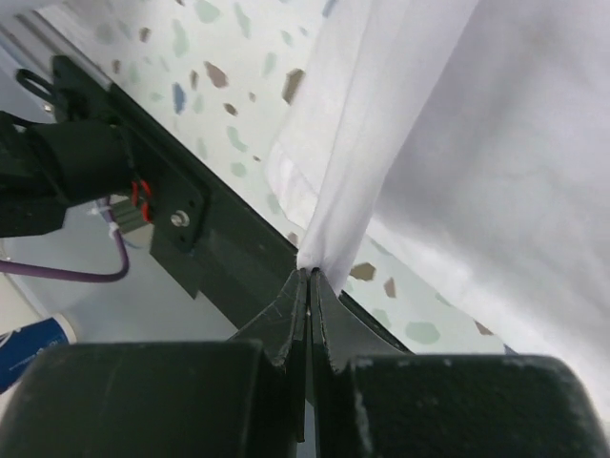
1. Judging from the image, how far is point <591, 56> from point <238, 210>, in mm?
210mm
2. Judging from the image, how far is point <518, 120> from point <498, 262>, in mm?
66mm
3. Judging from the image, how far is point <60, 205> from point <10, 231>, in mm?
33mm
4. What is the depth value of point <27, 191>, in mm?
236mm
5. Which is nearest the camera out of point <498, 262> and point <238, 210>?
Point <498, 262>
